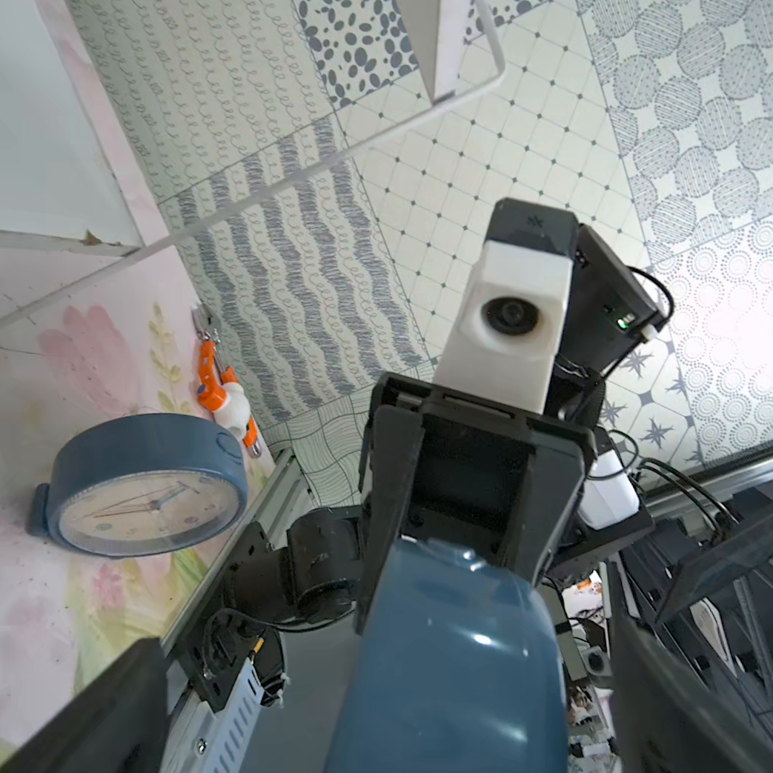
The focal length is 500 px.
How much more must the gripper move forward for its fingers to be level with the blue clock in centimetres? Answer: 19.0
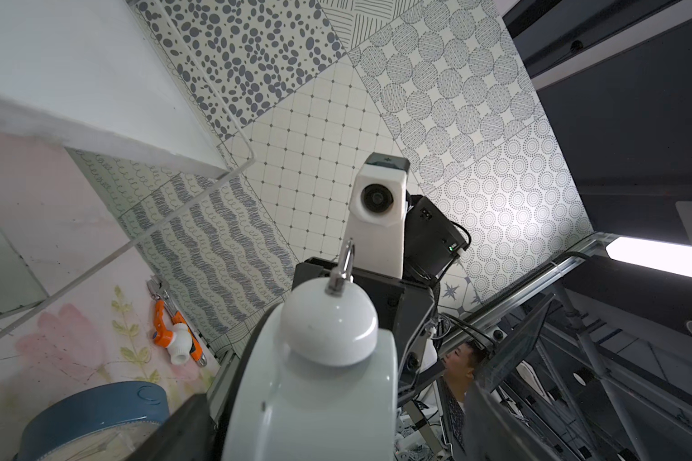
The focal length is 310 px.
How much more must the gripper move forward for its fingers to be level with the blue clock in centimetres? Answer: 10.4
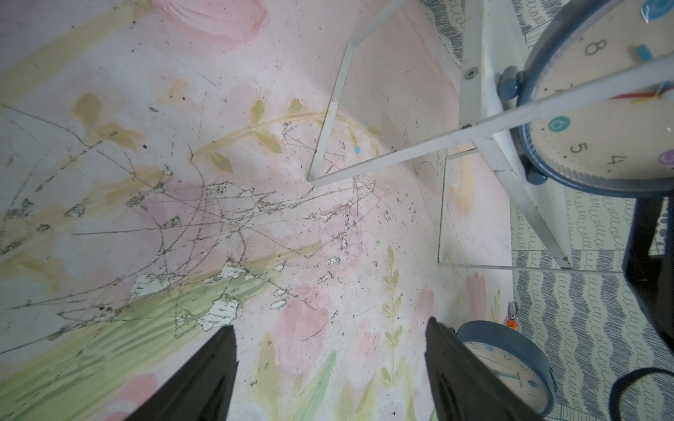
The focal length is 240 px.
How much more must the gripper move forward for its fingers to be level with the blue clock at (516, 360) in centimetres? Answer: 12.6
